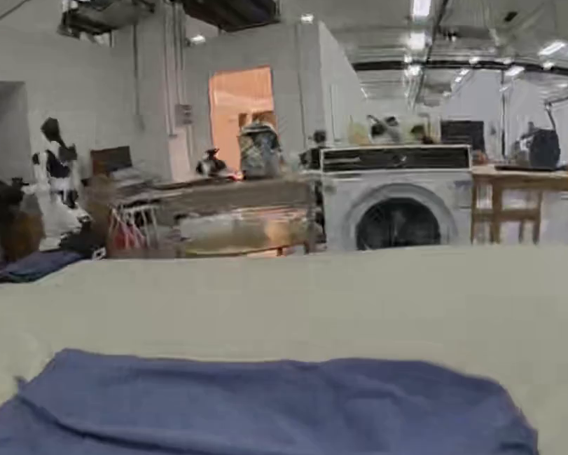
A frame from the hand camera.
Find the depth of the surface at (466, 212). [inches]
Measured from the camera, the surface at (466, 212) is 58.6 inches away.
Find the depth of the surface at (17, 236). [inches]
Measured from the camera, the surface at (17, 236) is 177.5 inches away.
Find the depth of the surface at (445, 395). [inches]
Measured from the camera, the surface at (445, 395) is 14.5 inches away.
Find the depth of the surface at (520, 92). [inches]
Measured from the camera, the surface at (520, 92) is 291.4 inches away.
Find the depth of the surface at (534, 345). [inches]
Measured from the camera, the surface at (534, 345) is 18.7 inches away.
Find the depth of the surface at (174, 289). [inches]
Measured from the camera, the surface at (174, 289) is 36.8 inches away.
